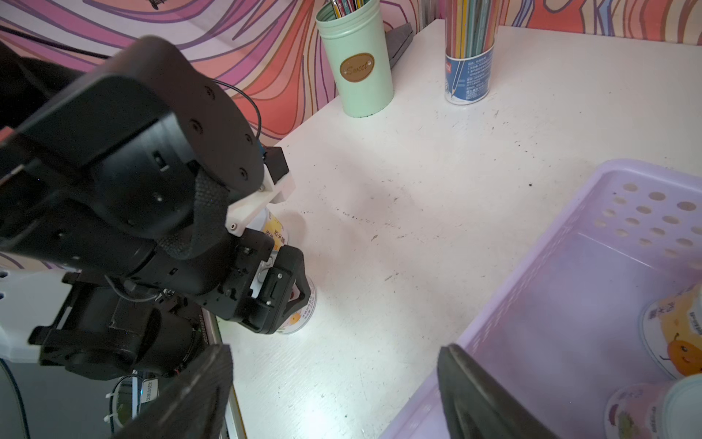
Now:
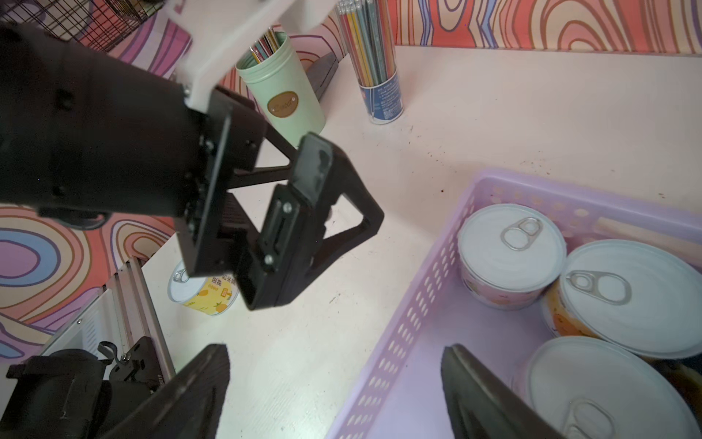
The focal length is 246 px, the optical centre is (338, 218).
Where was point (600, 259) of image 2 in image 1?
out of view
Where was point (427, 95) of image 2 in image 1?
[519, 79]
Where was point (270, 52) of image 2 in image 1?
[354, 7]
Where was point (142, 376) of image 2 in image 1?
[185, 312]
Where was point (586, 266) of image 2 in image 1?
out of view
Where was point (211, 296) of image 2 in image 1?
hidden
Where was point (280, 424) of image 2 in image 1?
[321, 391]
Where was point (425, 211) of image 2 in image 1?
[507, 203]
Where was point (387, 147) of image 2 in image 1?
[465, 129]
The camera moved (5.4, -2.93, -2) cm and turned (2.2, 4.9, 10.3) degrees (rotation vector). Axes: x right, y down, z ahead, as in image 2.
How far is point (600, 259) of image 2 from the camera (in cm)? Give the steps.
Same point in image 1: out of view, so can't triangulate
Estimated depth ~ 18.6 cm
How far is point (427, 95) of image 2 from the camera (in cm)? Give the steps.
Same point in image 1: (519, 79)
Lens distortion: small, but non-square pixels can throw off triangulation
Estimated depth ~ 44.7 cm
